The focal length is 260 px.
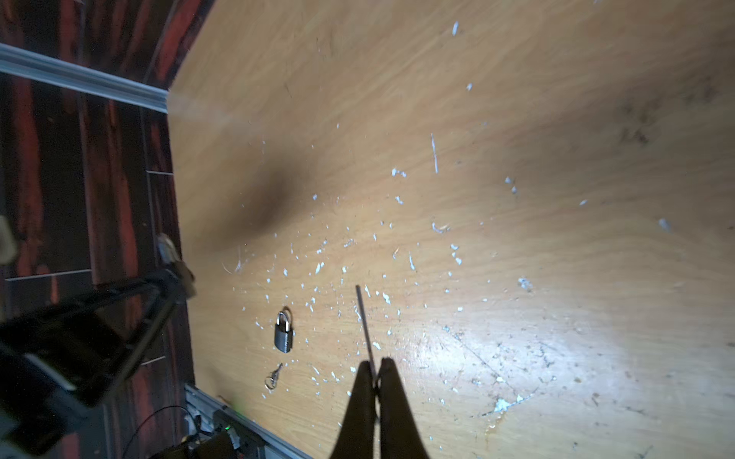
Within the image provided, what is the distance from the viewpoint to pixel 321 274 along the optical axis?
31.1 centimetres

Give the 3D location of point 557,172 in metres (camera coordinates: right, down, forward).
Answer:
(0.114, -0.032, 0.162)

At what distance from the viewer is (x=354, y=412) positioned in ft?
0.220

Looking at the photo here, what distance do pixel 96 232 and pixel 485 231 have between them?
83.6 centimetres

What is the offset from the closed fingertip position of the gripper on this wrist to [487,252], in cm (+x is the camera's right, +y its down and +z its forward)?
(8.3, -3.2, 9.6)

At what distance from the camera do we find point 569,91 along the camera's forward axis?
15.6 cm

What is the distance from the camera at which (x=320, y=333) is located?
1.041 feet

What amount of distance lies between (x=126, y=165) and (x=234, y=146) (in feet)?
1.483

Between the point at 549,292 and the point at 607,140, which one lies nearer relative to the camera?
the point at 607,140

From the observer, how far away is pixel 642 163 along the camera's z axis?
0.138 meters

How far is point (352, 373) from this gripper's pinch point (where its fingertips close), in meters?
0.218

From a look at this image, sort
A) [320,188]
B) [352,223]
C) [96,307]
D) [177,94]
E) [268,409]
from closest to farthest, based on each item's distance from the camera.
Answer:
[96,307], [352,223], [320,188], [268,409], [177,94]

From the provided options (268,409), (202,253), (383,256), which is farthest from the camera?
(202,253)

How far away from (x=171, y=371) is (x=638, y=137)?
930 millimetres

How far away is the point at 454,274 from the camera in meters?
0.206

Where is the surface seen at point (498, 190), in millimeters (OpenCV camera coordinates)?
(87, -24, 184)

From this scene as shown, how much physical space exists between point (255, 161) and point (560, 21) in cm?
38.3

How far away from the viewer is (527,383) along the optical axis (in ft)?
0.583

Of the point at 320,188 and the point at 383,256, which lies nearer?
the point at 383,256

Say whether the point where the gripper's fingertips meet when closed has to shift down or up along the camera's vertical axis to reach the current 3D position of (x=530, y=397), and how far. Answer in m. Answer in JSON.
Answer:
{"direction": "down", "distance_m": 0.060}

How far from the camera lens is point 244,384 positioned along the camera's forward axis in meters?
0.460

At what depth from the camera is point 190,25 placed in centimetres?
53.8

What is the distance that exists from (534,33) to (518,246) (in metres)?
0.130

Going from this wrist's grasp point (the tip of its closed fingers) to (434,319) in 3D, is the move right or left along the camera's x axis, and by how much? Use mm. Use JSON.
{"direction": "right", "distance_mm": 51}

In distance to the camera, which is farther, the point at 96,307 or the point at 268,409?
the point at 268,409

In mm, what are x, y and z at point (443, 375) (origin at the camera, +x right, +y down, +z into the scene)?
(57, 117, 217)

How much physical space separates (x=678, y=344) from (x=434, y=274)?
138mm
